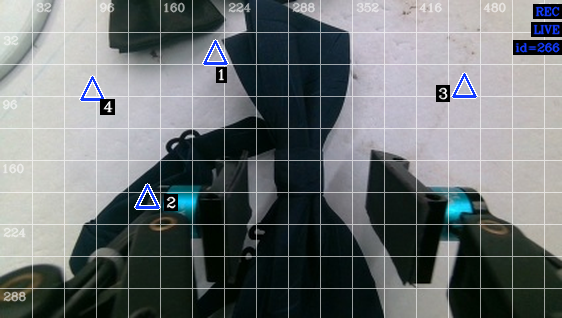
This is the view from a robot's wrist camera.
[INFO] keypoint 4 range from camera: 0.126 meters
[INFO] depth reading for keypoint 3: 0.123 meters
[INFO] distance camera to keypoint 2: 0.087 meters
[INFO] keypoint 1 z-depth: 0.128 meters
